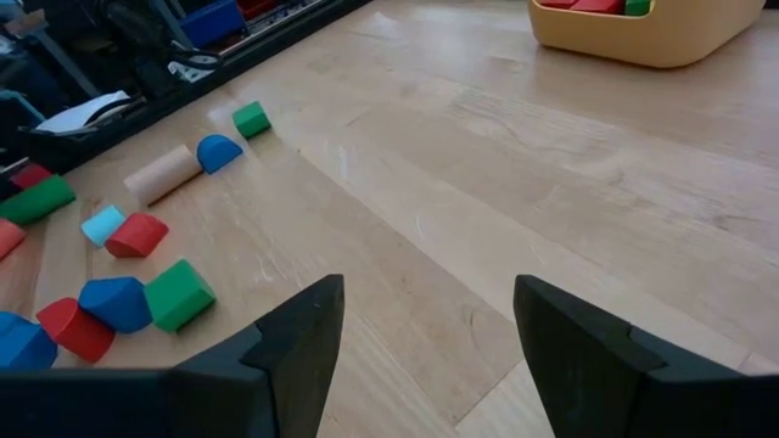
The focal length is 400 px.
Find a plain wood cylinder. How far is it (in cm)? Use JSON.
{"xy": [174, 168], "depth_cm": 35.6}
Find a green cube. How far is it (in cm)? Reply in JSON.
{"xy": [179, 293], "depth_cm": 22.3}
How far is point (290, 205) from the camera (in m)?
0.290
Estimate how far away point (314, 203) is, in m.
0.281
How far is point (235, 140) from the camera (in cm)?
40.4
